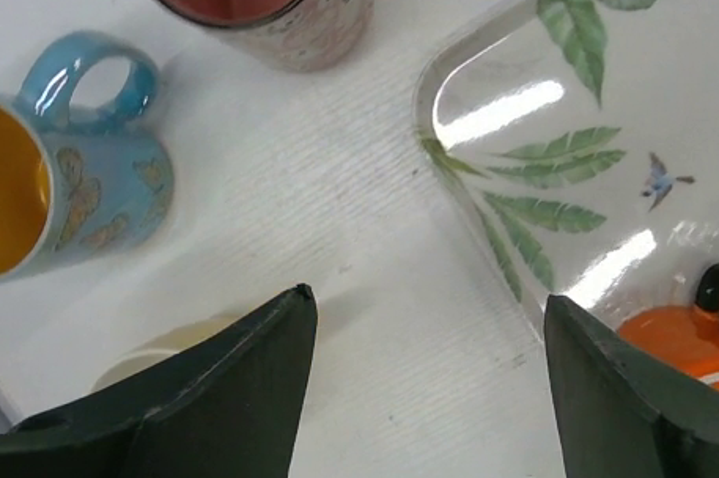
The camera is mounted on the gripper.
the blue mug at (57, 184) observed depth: 0.259 meters
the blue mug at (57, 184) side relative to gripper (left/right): left
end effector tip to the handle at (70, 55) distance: 0.222 meters
